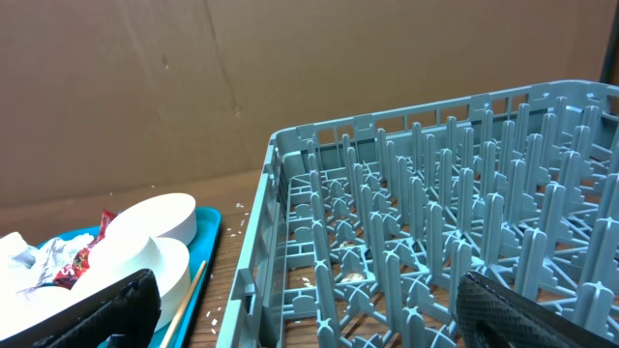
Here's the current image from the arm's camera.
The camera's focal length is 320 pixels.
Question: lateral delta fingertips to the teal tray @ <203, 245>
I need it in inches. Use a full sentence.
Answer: Measured left/right from the fingertips, the teal tray @ <203, 245> sits 5.6 in left.

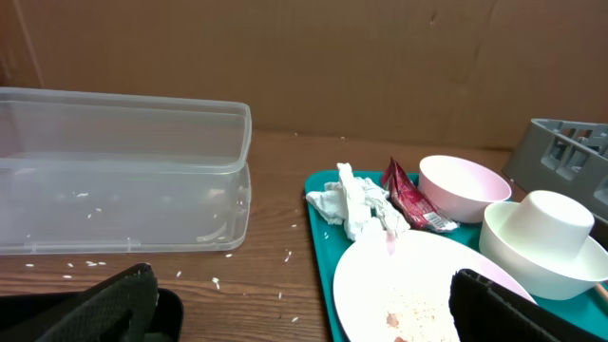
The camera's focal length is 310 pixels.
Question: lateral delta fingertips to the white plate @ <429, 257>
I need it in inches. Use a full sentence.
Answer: Measured left/right from the fingertips, the white plate @ <429, 257> sits 5.2 in right.

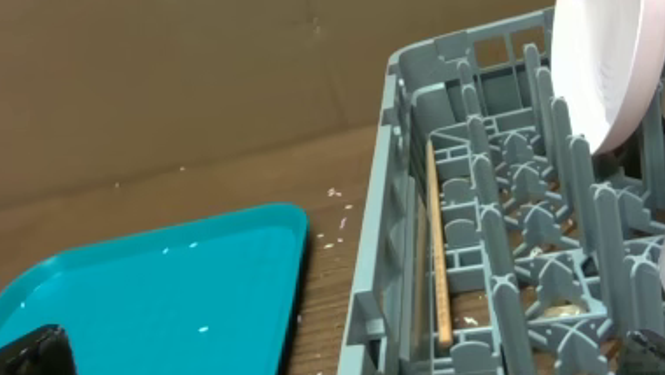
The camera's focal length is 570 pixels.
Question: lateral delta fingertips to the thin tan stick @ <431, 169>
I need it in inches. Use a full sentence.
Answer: Measured left/right from the fingertips, the thin tan stick @ <431, 169> sits 2.7 in right.

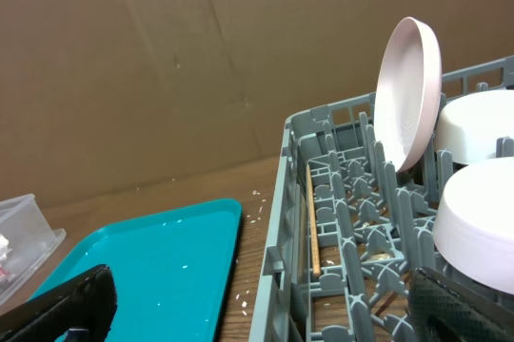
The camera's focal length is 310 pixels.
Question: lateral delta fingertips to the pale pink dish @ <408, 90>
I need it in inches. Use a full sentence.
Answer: Measured left/right from the fingertips, the pale pink dish @ <408, 90> sits 7.3 in right.

